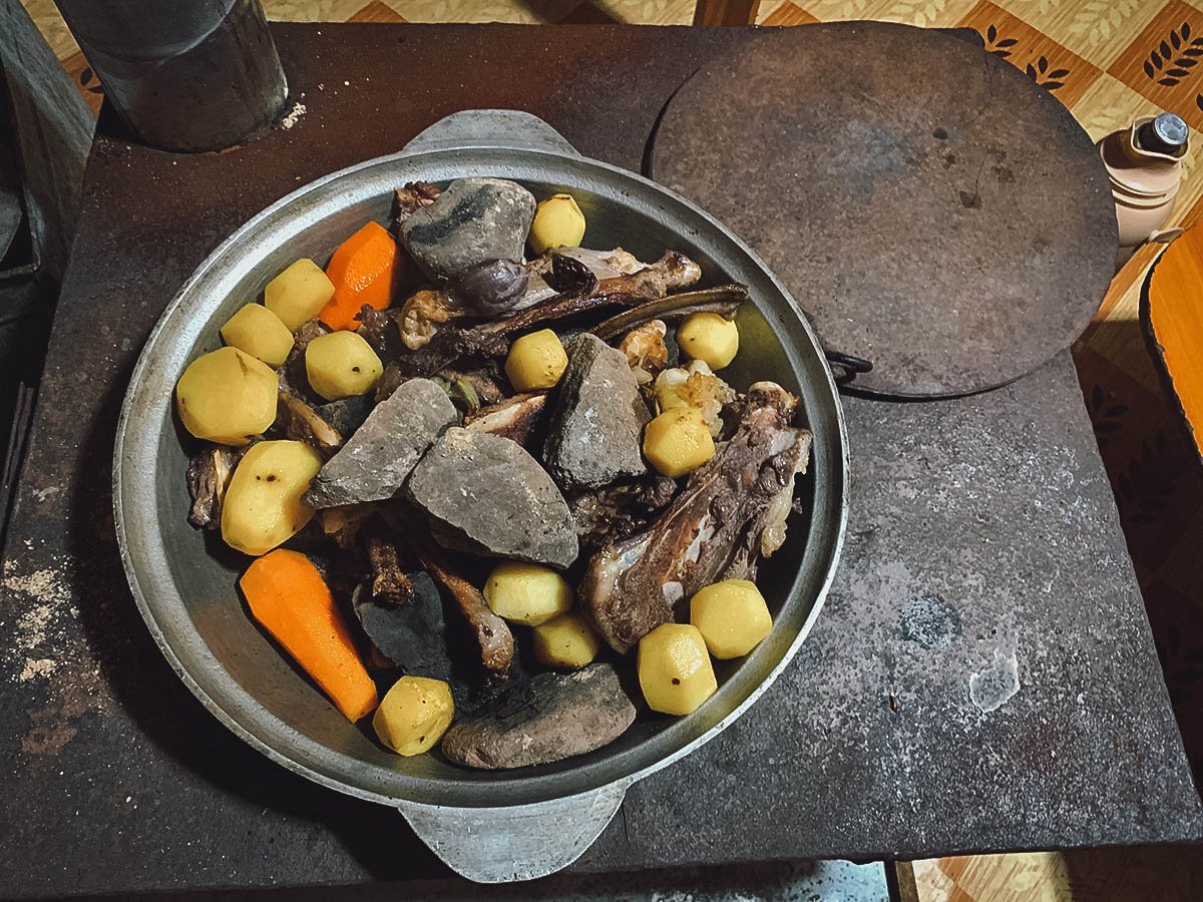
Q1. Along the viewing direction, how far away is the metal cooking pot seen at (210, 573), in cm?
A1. around 67.1 cm

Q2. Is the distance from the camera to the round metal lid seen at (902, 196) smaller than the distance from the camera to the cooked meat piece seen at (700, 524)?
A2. no

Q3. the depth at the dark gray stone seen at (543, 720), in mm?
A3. around 633 mm

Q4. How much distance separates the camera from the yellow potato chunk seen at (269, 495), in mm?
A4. around 649 mm

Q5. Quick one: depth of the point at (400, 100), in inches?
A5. around 34.5 in

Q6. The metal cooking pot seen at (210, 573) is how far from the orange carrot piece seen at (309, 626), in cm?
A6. around 6.7 cm

